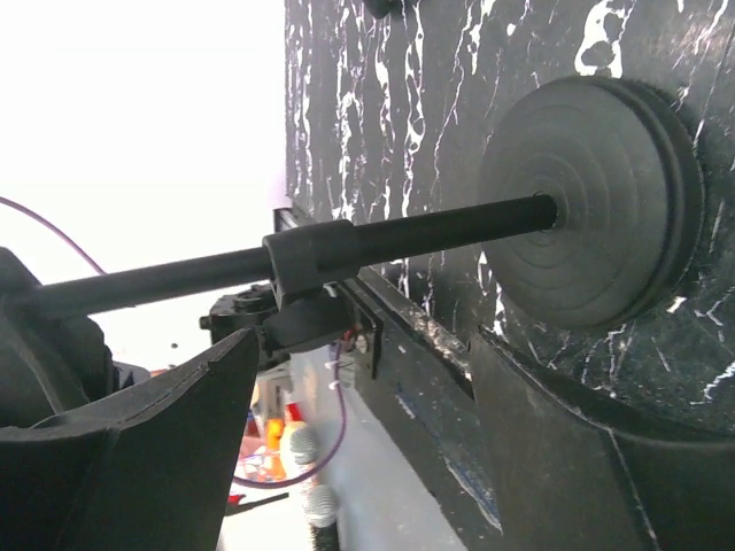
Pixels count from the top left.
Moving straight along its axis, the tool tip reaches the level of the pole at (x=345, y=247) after 3 cm.
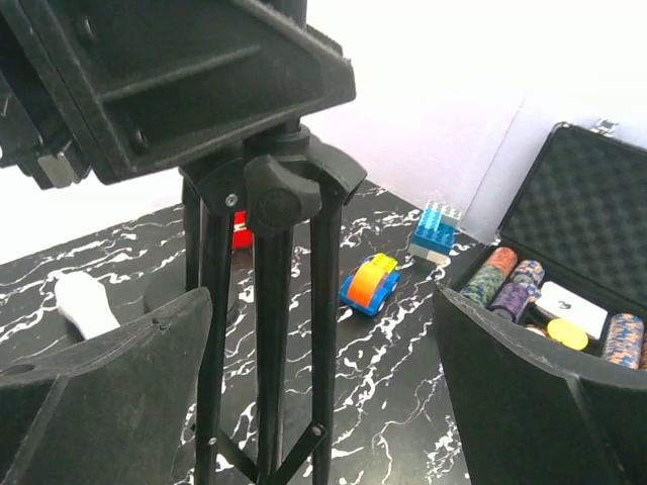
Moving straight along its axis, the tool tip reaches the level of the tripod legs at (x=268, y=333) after 1 cm.
